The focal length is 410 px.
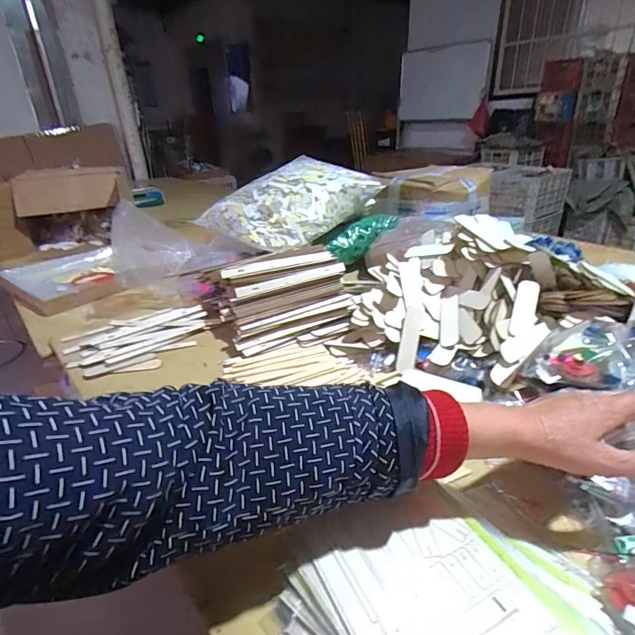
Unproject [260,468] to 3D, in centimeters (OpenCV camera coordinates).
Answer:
(-3.9, 10.3, 27.8)

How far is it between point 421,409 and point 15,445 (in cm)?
25.7

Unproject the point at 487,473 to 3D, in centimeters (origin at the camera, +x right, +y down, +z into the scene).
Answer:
(17.9, 16.4, 42.9)

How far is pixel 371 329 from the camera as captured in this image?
2.071 ft

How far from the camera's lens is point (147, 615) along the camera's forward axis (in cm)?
87.7

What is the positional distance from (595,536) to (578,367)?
7.85 inches

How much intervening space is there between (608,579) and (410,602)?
0.15 meters

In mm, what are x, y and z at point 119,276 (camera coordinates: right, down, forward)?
(-451, -92, 926)

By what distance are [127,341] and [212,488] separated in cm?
49.7

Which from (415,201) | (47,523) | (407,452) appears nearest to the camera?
(47,523)

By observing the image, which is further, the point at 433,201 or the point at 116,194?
the point at 116,194

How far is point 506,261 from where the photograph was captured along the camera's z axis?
605mm

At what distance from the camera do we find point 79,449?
219 mm

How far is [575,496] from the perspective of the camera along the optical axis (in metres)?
0.39

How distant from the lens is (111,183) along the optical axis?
1.19 m

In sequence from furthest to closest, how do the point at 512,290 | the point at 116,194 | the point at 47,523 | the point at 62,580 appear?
the point at 116,194
the point at 512,290
the point at 62,580
the point at 47,523

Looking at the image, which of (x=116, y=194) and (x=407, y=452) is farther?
(x=116, y=194)

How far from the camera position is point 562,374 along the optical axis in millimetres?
497

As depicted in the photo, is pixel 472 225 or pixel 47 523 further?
pixel 472 225

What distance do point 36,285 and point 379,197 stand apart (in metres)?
0.86

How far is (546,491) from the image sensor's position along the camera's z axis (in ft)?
1.32

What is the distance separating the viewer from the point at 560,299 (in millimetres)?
585

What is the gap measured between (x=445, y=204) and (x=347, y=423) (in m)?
0.86
